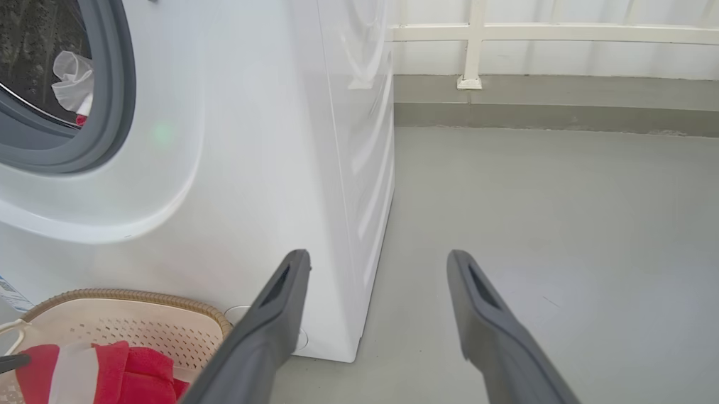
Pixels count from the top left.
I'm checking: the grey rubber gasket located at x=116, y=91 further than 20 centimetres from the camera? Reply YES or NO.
YES
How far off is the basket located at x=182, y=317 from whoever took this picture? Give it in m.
0.419
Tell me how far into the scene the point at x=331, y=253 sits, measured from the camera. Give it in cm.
32.5
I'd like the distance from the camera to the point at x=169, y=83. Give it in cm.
27.0
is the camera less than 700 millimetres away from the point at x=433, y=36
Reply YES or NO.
NO
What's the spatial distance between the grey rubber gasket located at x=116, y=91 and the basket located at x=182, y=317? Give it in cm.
26.9
